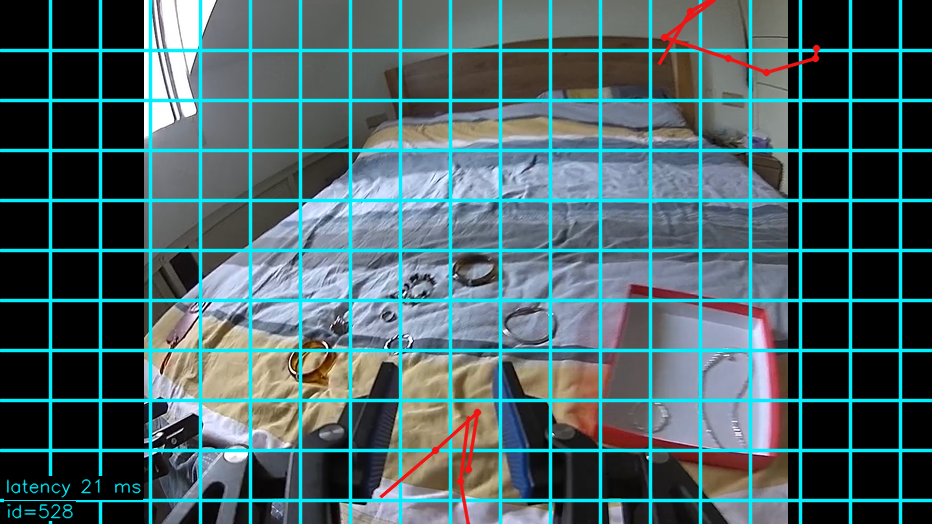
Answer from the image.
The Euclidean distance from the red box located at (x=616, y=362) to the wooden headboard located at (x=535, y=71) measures 177.7 cm.
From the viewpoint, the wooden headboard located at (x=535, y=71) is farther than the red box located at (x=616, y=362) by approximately 128.8 cm.
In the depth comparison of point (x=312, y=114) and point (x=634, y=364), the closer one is point (x=634, y=364).
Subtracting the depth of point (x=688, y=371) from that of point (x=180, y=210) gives 74.6 cm.
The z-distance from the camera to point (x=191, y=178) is 108.3 cm.
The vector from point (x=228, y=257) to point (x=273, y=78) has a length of 108.3 cm.
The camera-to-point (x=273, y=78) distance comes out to 146.5 cm.
